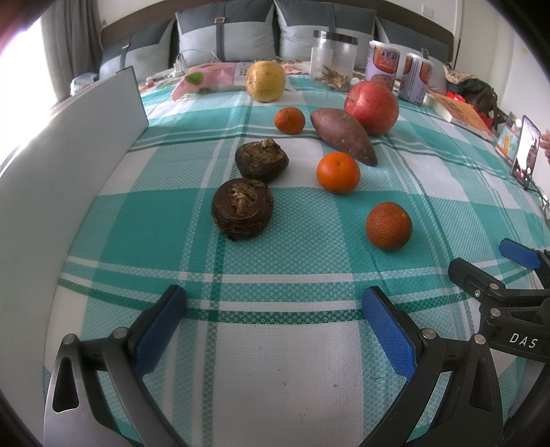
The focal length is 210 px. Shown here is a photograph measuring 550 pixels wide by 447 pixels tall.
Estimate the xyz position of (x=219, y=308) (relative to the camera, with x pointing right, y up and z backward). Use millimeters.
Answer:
(-29, -44, -107)

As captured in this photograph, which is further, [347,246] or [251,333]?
[347,246]

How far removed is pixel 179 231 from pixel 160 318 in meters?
0.072

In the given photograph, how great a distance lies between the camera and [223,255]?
0.415 ft

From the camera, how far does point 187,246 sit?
130 millimetres

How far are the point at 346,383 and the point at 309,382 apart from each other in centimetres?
1.9

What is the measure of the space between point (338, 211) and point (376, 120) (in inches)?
5.09

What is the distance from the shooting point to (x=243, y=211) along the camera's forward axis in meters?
0.121

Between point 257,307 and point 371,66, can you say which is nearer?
point 257,307

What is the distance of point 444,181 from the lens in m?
0.172

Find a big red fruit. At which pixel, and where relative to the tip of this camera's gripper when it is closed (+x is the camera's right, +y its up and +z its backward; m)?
[371,107], offset (0.105, 0.160, -0.049)

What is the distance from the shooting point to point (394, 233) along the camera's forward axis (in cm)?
11.1

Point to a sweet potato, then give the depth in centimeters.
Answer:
[343,135], 17.3 centimeters

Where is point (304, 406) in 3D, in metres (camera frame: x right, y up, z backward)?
(0.016, -0.087, -0.075)

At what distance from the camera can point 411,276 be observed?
113 mm

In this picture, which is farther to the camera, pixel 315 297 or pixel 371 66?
pixel 371 66

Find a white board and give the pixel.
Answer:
(62, 144)

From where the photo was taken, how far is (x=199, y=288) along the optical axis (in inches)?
4.47

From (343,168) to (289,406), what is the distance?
0.150 meters

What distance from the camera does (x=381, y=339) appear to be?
8.0 centimetres

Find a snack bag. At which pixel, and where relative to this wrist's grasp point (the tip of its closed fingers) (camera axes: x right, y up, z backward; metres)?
(206, 77), offset (-0.112, 0.291, -0.154)

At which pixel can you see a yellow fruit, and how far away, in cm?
(265, 82), 23.7 cm
